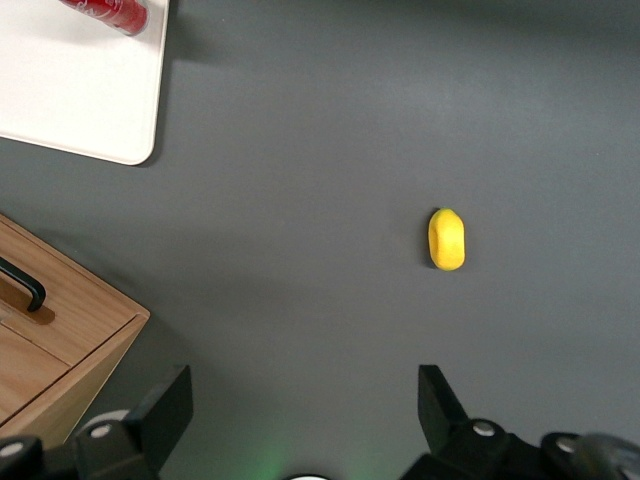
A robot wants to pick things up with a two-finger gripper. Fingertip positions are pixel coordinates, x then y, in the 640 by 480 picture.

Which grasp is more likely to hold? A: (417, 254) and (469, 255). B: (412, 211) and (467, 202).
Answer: A

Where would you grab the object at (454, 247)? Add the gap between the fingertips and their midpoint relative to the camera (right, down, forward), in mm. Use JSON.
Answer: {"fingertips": [[422, 239], [466, 237]], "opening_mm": 60, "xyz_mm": [163, -3, 526]}

